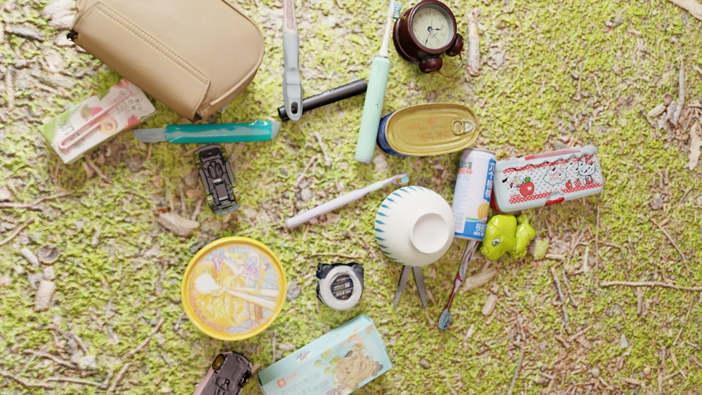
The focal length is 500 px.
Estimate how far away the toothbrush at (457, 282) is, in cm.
77.6
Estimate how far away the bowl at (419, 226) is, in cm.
70.9
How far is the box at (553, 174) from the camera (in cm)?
79.9
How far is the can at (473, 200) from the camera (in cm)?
75.4
